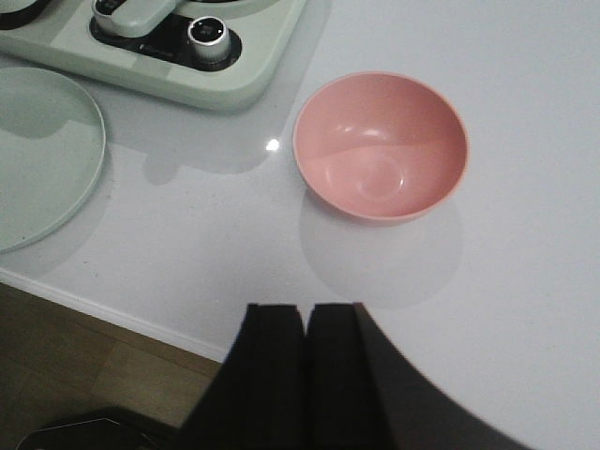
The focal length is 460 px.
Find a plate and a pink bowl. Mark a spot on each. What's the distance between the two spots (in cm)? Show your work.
Plate: at (52, 133), depth ≈ 41.3 cm
Pink bowl: at (382, 147), depth ≈ 40.0 cm
Gap across the image ≈ 29.1 cm
Depth gap = 41.3 − 40.0 = 1.3 cm
Total distance = √(gap across the image² + depth gap²) = √(29.1² + 1.3²) = 29.1 cm
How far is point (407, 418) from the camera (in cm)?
7.1
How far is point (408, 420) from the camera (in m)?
0.070
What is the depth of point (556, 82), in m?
0.452
